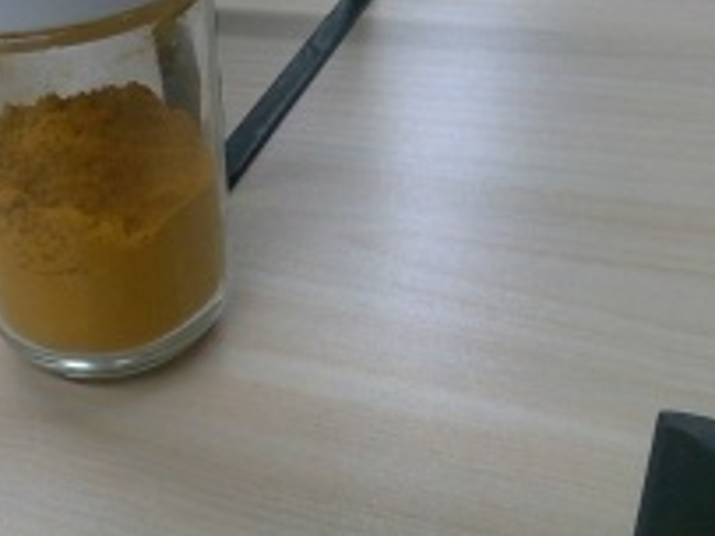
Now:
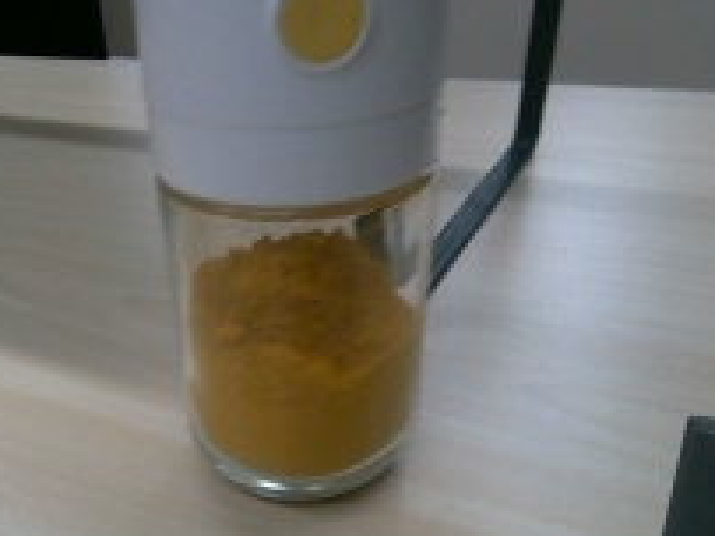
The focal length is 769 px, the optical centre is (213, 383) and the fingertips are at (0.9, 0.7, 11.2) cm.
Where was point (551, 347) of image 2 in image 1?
[384, 194]
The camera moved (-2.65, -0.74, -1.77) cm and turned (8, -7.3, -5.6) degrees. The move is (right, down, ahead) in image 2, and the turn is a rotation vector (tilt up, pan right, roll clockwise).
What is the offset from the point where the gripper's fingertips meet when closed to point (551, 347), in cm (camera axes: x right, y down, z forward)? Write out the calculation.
In image 1: (384, 194)
Lens distortion: small
Corrected for the turn = (384, 194) rotated by (-8, 7.3, 5.6) degrees = (498, 322)
Shift in x = 498 − 551 = -53 px
Pixels from centre = 498 − 213 = 285 px
Depth = (focal length × move right − pixels from centre × move ahead) / shift = (769 × (-2.65) − 285 × (-1.77)) / (-53) = (-2037.85 − (-504.45)) / (-53) = -1533.4 / (-53) = 28.9 cm
Right of the camera = (x − centre x) × depth / focal length = (551 − 213) × 28.9 / 769 = 12.7 cm
Down from the camera = (y − centre y) × depth / focal length = (347 − 383) × 28.9 / 769 = -1.4 cm
From the fingertips = (right, down, depth) − fingertips = (12.7, -1.4, 28.9) − (0.9, 0.7, 11.2) = (11.8, -2.1, 17.7) cm
Between the fingers? no
